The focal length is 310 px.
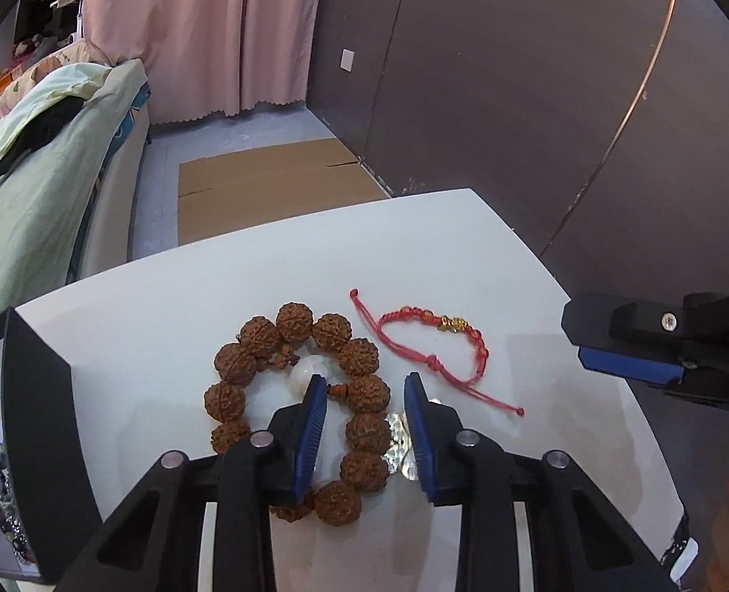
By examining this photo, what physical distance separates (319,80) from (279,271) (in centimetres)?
148.2

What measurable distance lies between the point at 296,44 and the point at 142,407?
1.573 metres

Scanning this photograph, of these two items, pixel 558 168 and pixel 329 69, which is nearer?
pixel 558 168

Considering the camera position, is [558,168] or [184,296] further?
[558,168]

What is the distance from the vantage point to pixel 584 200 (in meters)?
0.443

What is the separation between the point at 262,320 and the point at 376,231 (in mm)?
108

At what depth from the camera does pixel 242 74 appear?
107.4cm

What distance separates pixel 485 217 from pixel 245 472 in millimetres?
253

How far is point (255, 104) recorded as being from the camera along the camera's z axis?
4.135 feet

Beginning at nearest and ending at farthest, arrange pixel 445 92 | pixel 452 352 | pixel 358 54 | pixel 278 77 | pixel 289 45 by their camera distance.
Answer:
1. pixel 452 352
2. pixel 445 92
3. pixel 358 54
4. pixel 289 45
5. pixel 278 77

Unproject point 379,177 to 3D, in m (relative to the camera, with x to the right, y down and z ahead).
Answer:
(0.053, -0.428, 1.049)

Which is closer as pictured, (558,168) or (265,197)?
(558,168)

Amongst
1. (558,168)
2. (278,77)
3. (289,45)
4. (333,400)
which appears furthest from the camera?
(278,77)

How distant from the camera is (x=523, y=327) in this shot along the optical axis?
18.2 centimetres

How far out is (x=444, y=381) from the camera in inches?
6.00

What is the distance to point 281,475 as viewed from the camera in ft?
0.218

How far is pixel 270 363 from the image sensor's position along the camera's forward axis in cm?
13.6

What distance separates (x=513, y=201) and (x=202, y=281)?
0.640m

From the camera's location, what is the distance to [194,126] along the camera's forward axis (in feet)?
3.954

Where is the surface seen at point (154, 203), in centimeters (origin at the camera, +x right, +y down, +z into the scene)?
(-71.8, -32.0, 83.8)

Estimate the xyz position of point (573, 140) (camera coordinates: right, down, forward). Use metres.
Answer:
(0.387, -0.292, 0.417)

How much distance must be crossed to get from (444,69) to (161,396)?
0.864 meters

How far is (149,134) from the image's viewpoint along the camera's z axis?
3.599 feet
